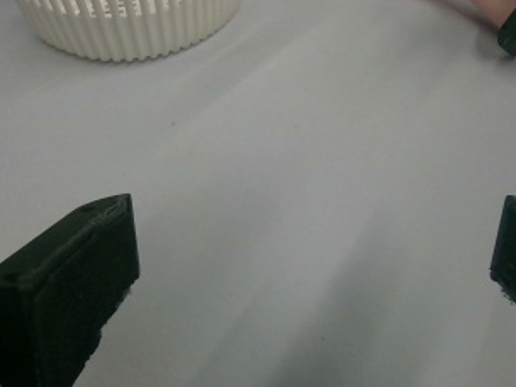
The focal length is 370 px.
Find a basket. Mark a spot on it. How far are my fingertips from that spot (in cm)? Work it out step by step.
Where the fingertips would meet: at (313, 207), depth ≈ 11.4 cm
Basket: at (111, 19), depth ≈ 19.8 cm
Ahead = object depth − fingertip depth = 19.8 − 11.4 = 8.4 cm
Right of the fingertips ≈ -10.2 cm
Down from the fingertips ≈ -9.6 cm
Distance = √(ahead² + right² + down²) = √(8.4² + (-10.2)² + (-9.6)²) = 16.3 cm
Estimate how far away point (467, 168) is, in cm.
20.0
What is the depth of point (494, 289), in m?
0.158
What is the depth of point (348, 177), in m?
0.189
